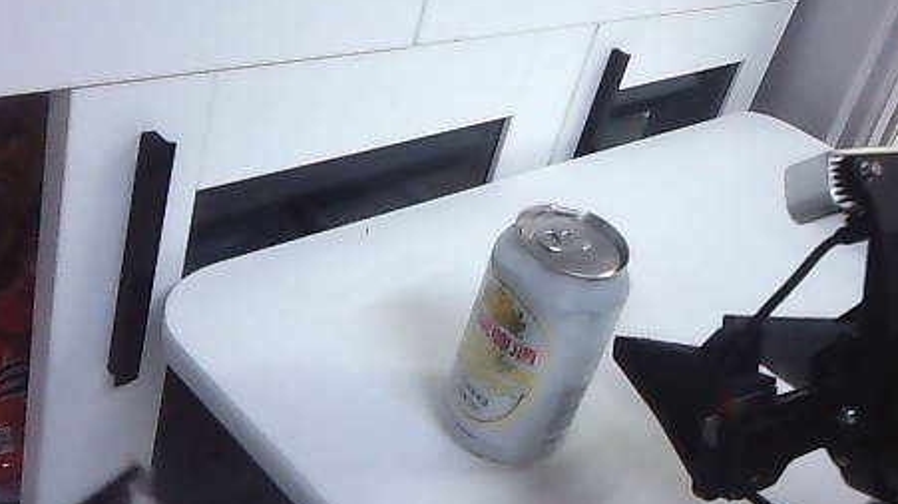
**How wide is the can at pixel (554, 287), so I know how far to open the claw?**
The width across the can at pixel (554, 287) works out to 63 millimeters.

